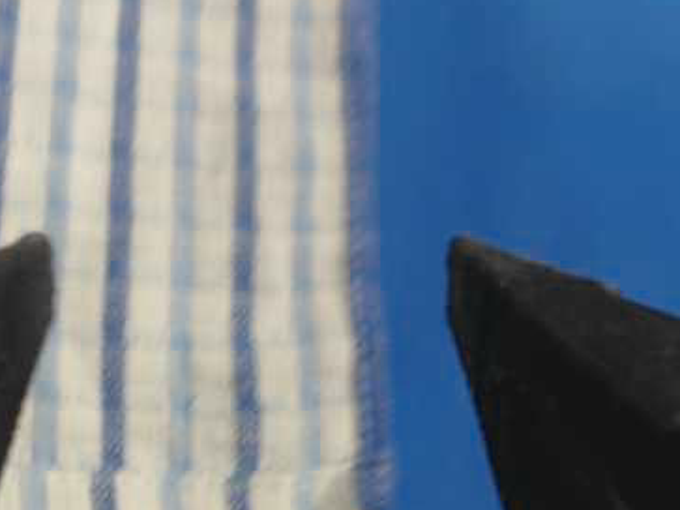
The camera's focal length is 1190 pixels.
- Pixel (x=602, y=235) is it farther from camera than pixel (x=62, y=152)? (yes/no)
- Yes.
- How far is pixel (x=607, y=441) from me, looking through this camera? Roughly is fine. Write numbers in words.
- Eleven centimetres.
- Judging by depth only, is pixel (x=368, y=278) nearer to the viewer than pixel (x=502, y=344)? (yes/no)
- No.
